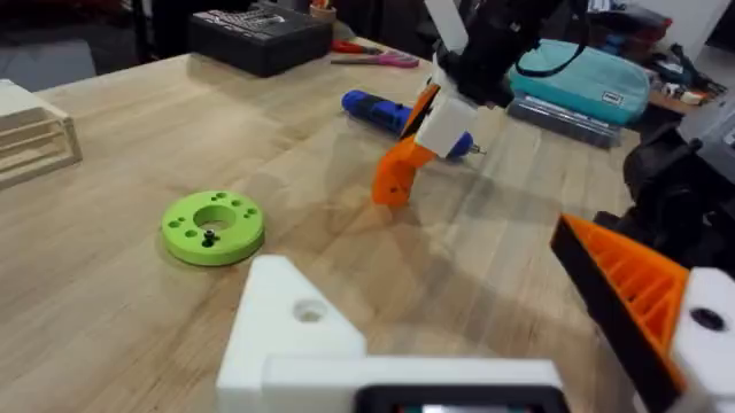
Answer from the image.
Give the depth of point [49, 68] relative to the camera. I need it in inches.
~51 inches
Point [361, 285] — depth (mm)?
~379 millimetres
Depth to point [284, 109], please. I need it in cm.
~63 centimetres
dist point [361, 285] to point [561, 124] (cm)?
~55 centimetres
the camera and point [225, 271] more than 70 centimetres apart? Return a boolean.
false
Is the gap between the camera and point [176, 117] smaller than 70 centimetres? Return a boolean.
true
